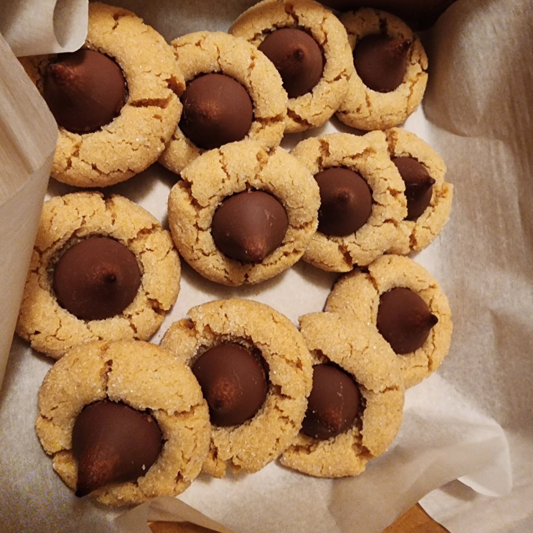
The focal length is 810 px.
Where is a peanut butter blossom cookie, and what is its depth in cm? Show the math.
Location: (244, 379)
Endpoints: (225, 300), (265, 463)
Size in the image = √((265 − 225)² + (463 − 300)²) = 168 px
True size ≈ 4.9 cm
Distance = focal length × true size ÷ size in the image = 810 × 4.9 ÷ 168 = 23.6 cm
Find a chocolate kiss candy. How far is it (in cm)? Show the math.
Location: (113, 444)
Endpoints: (76, 486), (150, 415)
Size in the image = √((150 − 76)² + (486 − 415)²) = 103 px
True size ≈ 2.7 cm
Distance = focal length × true size ÷ size in the image = 810 × 2.7 ÷ 103 = 21.2 cm
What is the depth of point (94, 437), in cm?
21.5
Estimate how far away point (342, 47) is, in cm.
26.9
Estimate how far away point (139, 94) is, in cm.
24.0
